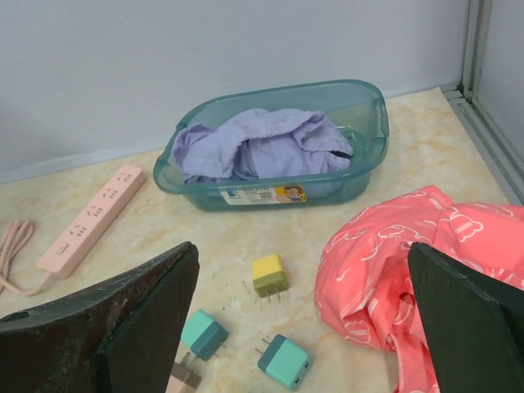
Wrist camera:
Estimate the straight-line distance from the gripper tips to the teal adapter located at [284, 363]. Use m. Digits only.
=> 0.270
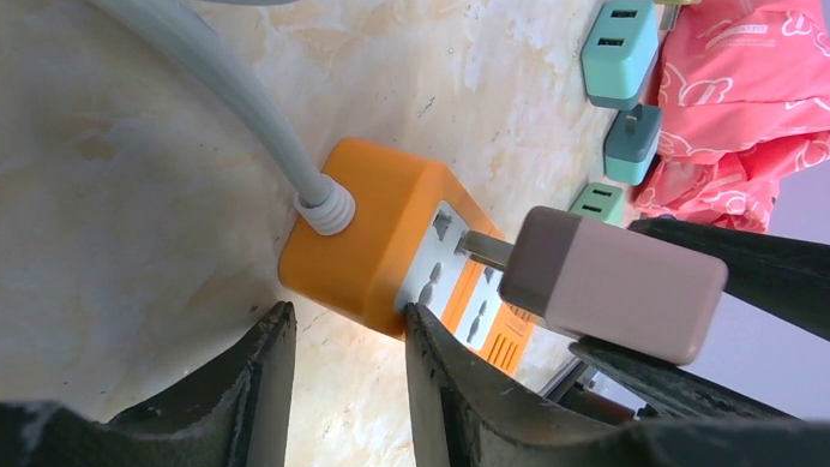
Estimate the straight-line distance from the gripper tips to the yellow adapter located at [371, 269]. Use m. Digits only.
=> 0.023
